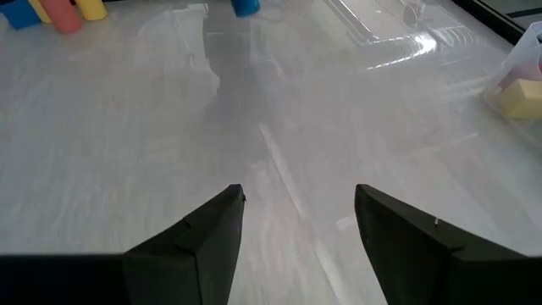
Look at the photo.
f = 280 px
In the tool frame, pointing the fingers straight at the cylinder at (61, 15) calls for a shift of 26.2 centimetres to the left and 9.4 centimetres up.
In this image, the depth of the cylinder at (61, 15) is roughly 32.6 centimetres.
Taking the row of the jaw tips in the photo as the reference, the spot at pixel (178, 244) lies below it.
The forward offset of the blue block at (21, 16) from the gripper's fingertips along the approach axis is 28.0 centimetres.
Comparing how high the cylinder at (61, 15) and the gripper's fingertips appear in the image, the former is higher.
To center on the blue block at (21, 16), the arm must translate left.
